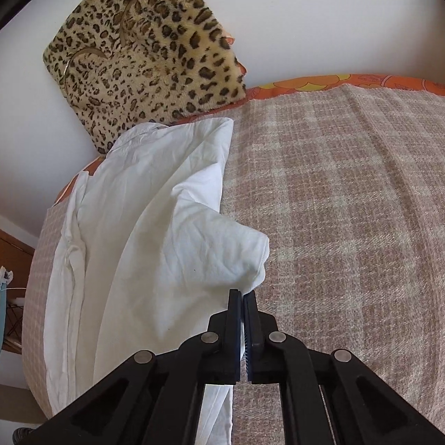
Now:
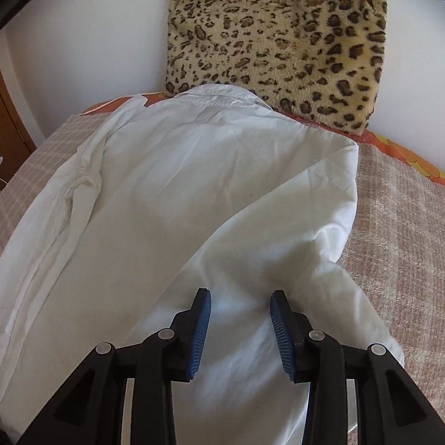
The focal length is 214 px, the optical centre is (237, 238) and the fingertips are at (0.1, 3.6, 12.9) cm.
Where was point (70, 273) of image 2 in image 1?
[86, 307]
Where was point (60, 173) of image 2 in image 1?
[57, 254]
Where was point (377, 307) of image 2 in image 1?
[270, 225]
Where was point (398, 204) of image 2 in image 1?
[280, 133]
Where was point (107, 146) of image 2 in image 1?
[79, 219]
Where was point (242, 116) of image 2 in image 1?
[150, 145]
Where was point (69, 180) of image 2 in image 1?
[64, 254]
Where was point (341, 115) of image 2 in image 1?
[218, 94]
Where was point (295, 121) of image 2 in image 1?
[185, 124]
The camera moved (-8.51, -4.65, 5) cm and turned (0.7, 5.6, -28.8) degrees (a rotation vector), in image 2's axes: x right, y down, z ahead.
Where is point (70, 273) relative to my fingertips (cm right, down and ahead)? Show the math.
Same point in image 1: (86, 307)
Lens distortion: too large to triangulate
Depth by eye ≈ 13.5 cm
Right of the camera ≈ -13.8 cm
Down from the camera ≈ 2.9 cm
From the fingertips = (right, down, depth) - fingertips = (-13.8, 2.9, 13.5) - (0.1, 3.6, 12.9) = (-13.9, -0.7, 0.6) cm
Between the fingers? no
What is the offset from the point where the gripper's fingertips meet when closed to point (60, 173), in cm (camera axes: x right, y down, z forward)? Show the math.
Same point in image 1: (57, 254)
Lens distortion: too large to triangulate
Depth by eye ≈ 18.9 cm
Right of the camera ≈ -22.1 cm
Down from the camera ≈ -8.1 cm
From the fingertips = (right, down, depth) - fingertips = (-22.1, -8.1, 18.9) - (0.1, 3.6, 12.9) = (-22.2, -11.7, 6.0) cm
Between the fingers? no
